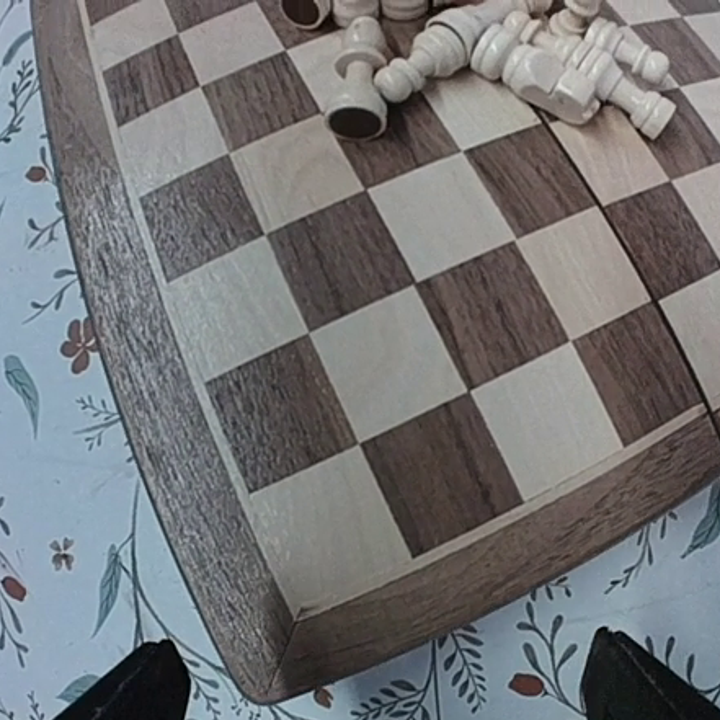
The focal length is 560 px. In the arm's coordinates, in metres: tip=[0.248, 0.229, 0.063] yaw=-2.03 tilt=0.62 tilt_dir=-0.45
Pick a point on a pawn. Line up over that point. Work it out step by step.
Pawn: at (650, 64)
Where the gripper would land: (383, 630)
Offset right in the picture ≈ 0.087 m
Offset up in the picture ≈ 0.154 m
Picture right, in the arm's axes = (cos(yaw), sin(yaw)) = (cos(-2.03), sin(-2.03)) = (-0.443, -0.896)
Picture up, in the arm's axes = (-sin(yaw), cos(yaw)) = (0.896, -0.443)
Move = offset right × picture right + offset up × picture up = 0.087 × (-0.443, -0.896) + 0.154 × (0.896, -0.443) = (0.099, -0.146) m
Target = tip + move = (0.248, 0.229) + (0.099, -0.146) = (0.347, 0.083) m
Length of the move = √(0.099² + (-0.146)²) = 0.176 m
Lined up already (within 0.02 m)? 0.176 ≥ 0.02, so no
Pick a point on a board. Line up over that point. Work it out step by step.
Board: at (422, 360)
Where the gripper would land: (383, 630)
Offset right in the picture ≈ 0.011 m
Offset up in the picture ≈ 0.066 m
Picture right, in the arm's axes = (cos(yaw), sin(yaw)) = (cos(-2.03), sin(-2.03)) = (-0.443, -0.896)
Picture up, in the arm's axes = (-sin(yaw), cos(yaw)) = (0.896, -0.443)
Move = offset right × picture right + offset up × picture up = 0.011 × (-0.443, -0.896) + 0.066 × (0.896, -0.443) = (0.054, -0.039) m
Target = tip + move = (0.248, 0.229) + (0.054, -0.039) = (0.302, 0.190) m
Length of the move = √(0.054² + (-0.039)²) = 0.067 m
Lined up already (within 0.02 m)? 0.067 ≥ 0.02, so no
